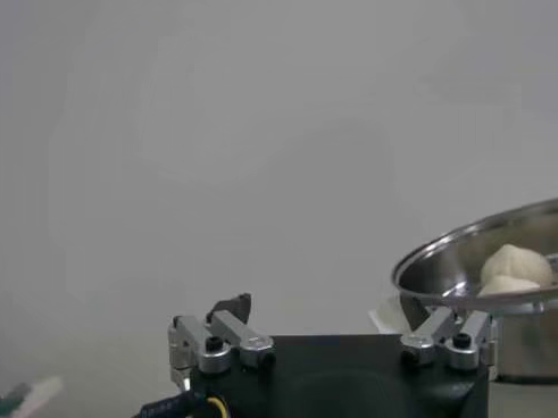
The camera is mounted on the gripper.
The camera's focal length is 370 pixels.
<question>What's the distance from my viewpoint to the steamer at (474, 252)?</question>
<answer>48.2 cm</answer>
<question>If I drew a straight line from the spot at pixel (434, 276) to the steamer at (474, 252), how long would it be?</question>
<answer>7.3 cm</answer>
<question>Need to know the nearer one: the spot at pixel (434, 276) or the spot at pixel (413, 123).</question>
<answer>the spot at pixel (434, 276)</answer>
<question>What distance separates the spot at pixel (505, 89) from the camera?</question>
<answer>63.3 cm</answer>
